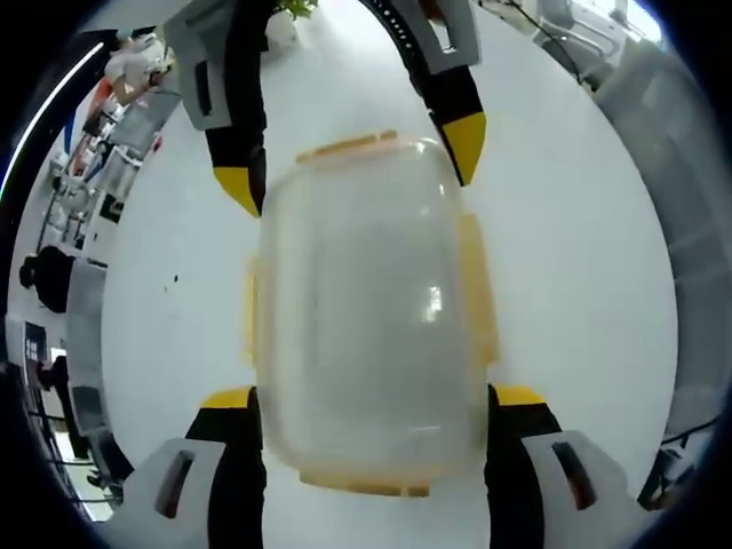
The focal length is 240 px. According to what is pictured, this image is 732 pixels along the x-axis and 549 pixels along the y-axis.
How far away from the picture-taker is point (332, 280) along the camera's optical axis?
0.151 m

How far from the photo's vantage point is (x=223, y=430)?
0.198ft

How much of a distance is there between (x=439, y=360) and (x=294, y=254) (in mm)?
115

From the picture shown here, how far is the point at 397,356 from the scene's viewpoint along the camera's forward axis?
0.430 feet

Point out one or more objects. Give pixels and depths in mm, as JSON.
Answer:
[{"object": "container", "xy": [366, 309], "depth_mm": 142}]

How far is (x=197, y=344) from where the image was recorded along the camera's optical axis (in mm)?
221

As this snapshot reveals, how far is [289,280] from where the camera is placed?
0.515 feet

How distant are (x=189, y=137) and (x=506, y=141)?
62.8 centimetres

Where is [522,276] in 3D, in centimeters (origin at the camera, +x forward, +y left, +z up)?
(15.2, -10.9, 0.0)

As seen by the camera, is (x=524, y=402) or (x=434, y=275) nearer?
(x=524, y=402)

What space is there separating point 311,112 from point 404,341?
0.958ft

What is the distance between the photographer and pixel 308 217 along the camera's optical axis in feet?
0.533

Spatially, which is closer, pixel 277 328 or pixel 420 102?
pixel 277 328

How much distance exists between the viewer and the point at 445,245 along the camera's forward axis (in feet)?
0.469

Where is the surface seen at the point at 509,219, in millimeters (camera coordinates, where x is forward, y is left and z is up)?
(163, -107, 44)

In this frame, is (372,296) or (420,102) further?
(420,102)

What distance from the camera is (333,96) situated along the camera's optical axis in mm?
254

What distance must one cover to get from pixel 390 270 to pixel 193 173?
1.334ft
